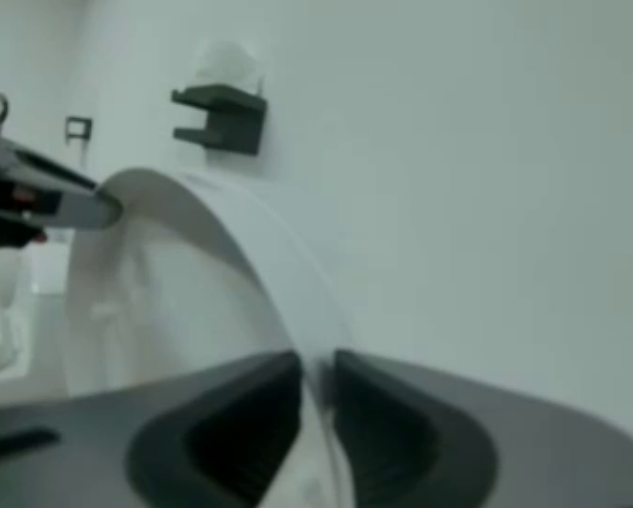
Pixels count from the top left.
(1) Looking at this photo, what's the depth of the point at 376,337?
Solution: 379 millimetres
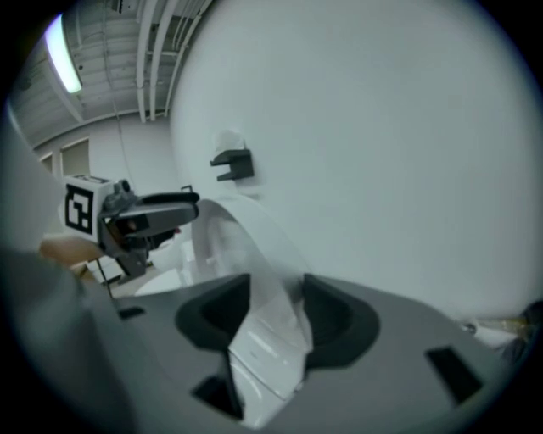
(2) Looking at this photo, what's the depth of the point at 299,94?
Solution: 237 millimetres
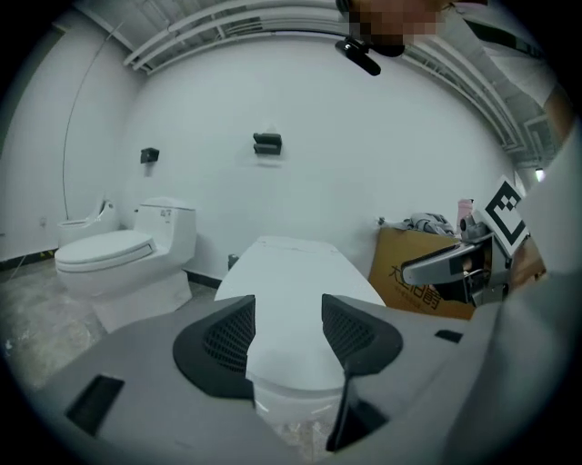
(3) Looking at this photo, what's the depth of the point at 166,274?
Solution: 579 millimetres
